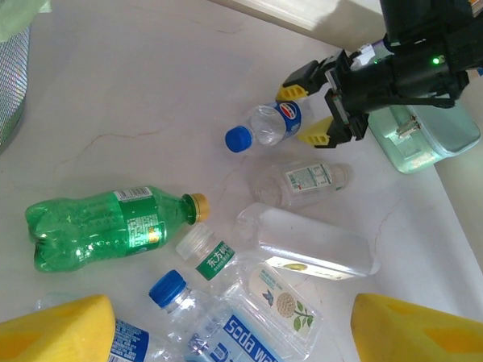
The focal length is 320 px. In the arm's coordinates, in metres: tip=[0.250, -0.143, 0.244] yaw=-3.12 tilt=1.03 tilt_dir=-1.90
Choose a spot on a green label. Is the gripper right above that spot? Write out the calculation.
Green label: pixel (212, 255)
Spot straight below the gripper: (102, 344)
Error right in the image ≈ 0.084 m
Error up in the image ≈ 0.079 m
Image right, in the arm's axes = (cos(yaw), sin(yaw)) = (cos(-3.12), sin(-3.12)) = (-1.000, -0.022)
Image up, in the arm's axes = (-sin(yaw), cos(yaw)) = (0.022, -1.000)
Move = error right × image right + error up × image up = 0.084 × (-1.000, -0.022) + 0.079 × (0.022, -1.000) = (-0.082, -0.081) m
Goal = tip + move = (0.250, -0.143) + (-0.082, -0.081) = (0.168, -0.224) m
Length of the move = √((-0.082)² + (-0.081)²) = 0.115 m
Lined up (within 0.02 m)? 0.115 ≥ 0.02, so no
